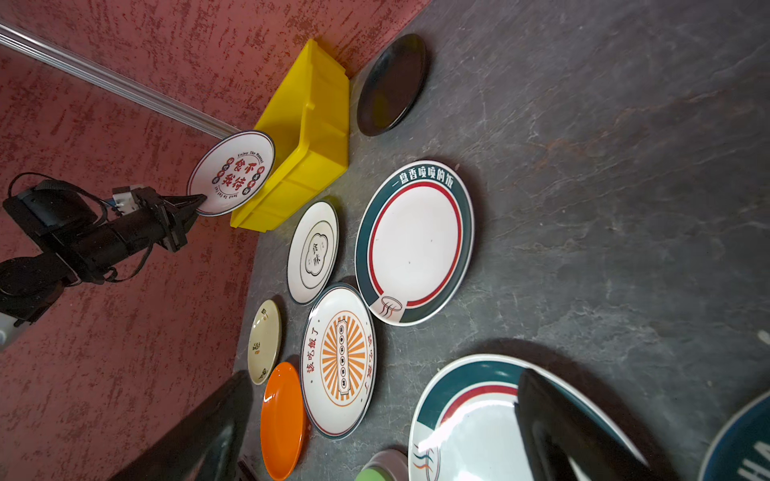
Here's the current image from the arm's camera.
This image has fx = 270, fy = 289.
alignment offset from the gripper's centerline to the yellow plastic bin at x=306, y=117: 113 mm left, 49 mm up
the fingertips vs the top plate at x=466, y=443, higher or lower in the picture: higher
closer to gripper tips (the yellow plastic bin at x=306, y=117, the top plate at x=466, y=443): the top plate
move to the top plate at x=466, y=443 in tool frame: 75 mm right, 163 mm down, 66 mm forward
